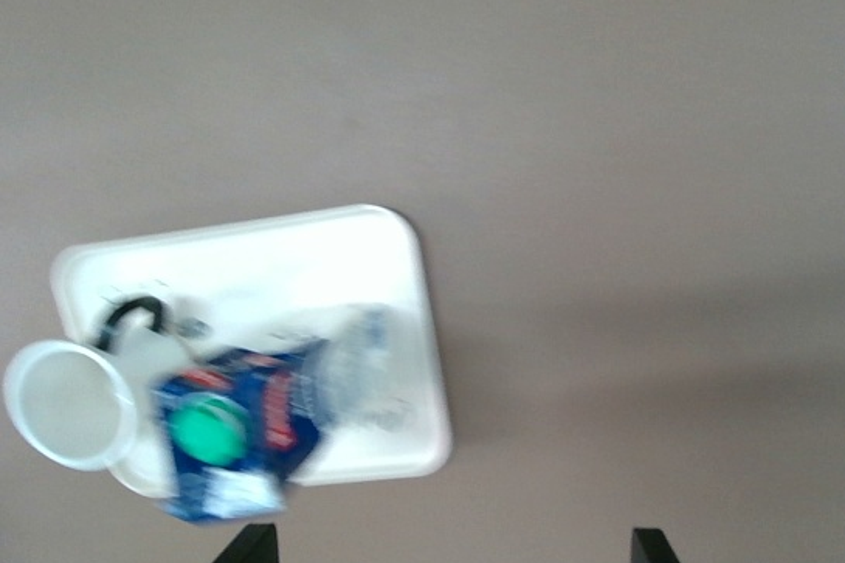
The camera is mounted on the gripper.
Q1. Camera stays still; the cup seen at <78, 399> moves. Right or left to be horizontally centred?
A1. right

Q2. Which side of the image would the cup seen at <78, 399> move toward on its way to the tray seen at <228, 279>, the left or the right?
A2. right

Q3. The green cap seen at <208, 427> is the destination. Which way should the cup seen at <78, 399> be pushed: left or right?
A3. right

